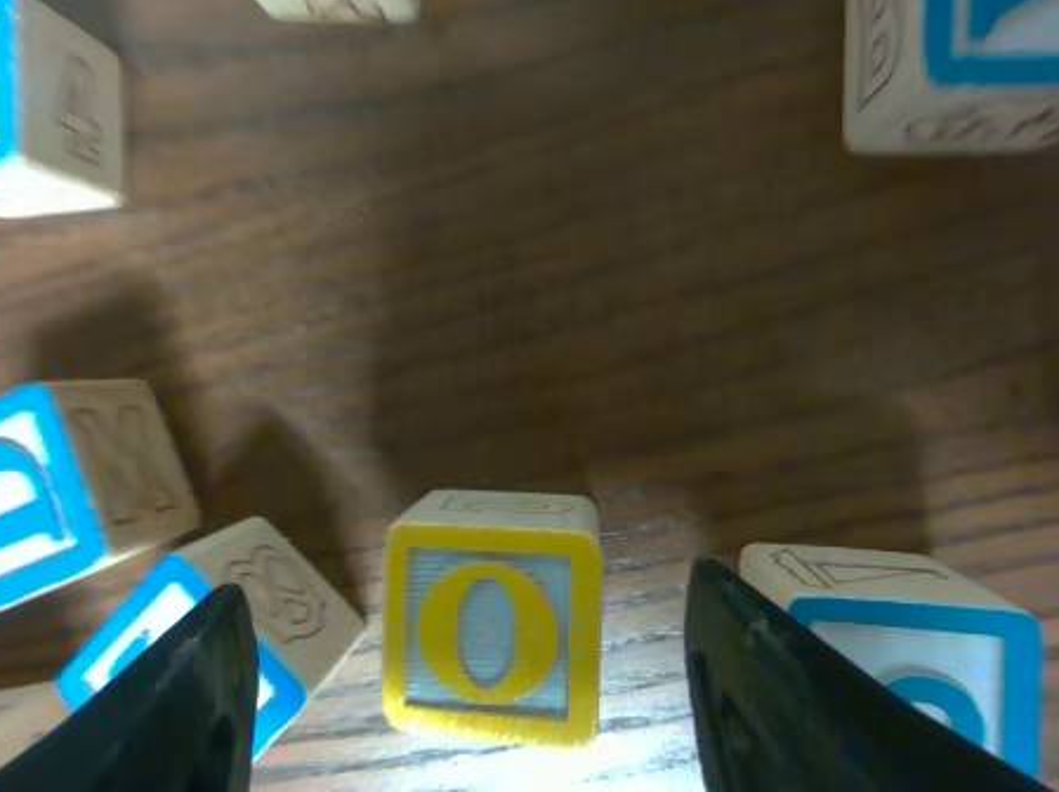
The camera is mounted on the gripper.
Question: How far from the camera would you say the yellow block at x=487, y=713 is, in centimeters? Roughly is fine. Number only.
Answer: 10

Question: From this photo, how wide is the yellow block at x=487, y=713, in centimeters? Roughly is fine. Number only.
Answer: 3

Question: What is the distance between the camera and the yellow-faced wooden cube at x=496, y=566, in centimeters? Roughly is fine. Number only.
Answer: 10

